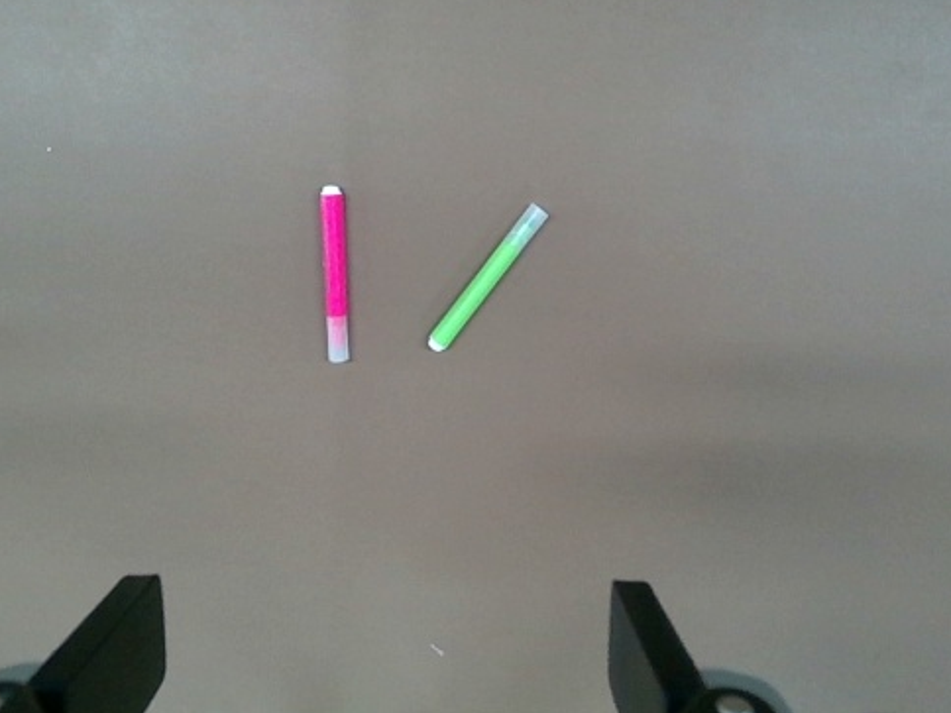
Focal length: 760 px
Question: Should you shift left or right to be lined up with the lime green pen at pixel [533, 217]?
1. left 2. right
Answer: 2

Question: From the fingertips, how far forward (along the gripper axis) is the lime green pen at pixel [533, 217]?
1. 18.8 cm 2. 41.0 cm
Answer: 2

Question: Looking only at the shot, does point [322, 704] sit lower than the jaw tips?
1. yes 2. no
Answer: 1

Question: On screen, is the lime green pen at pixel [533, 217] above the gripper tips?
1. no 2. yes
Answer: 2

